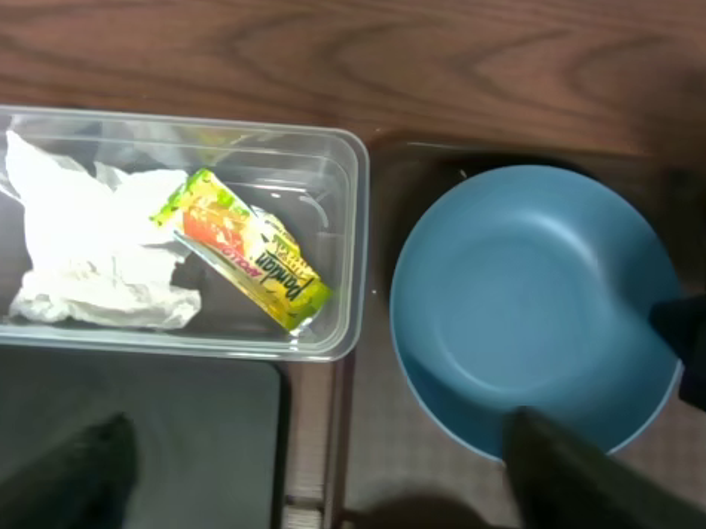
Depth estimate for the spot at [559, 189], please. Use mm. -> Approximately 379 millimetres.
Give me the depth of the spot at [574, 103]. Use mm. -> Approximately 411 millimetres.
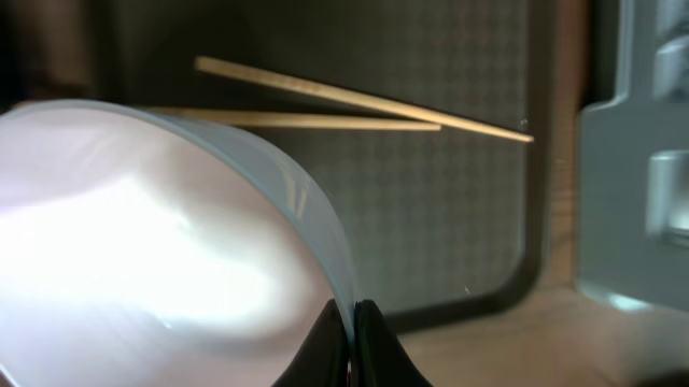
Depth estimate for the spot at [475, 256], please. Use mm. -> Approximately 273 millimetres.
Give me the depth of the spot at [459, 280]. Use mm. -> Approximately 272 millimetres.
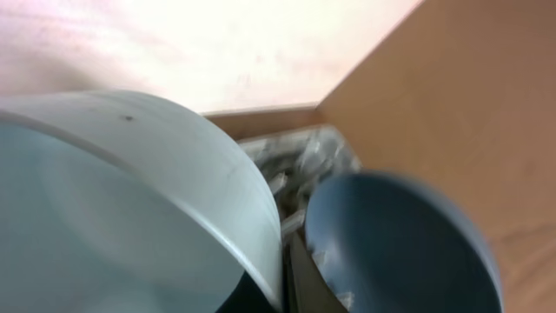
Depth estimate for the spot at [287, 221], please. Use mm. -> Approximately 422 millimetres.
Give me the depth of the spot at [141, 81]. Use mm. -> Approximately 338 millimetres.
